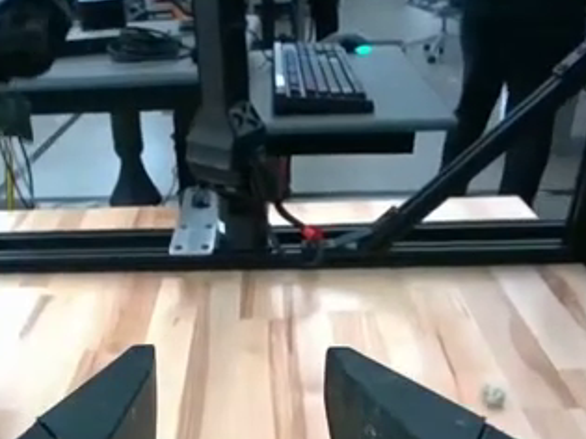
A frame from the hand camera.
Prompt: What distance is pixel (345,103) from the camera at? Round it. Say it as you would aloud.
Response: thirty-eight inches

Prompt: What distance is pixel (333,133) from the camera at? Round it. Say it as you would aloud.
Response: thirty-seven inches

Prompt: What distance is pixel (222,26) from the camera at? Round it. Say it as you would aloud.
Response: twenty-two inches

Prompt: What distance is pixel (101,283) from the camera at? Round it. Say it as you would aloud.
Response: twenty-five inches

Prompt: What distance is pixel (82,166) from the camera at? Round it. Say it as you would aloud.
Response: one hundred twenty-nine inches

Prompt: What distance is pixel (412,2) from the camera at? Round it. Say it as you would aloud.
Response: two hundred thirteen inches

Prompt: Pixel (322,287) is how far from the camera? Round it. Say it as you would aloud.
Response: twenty-five inches

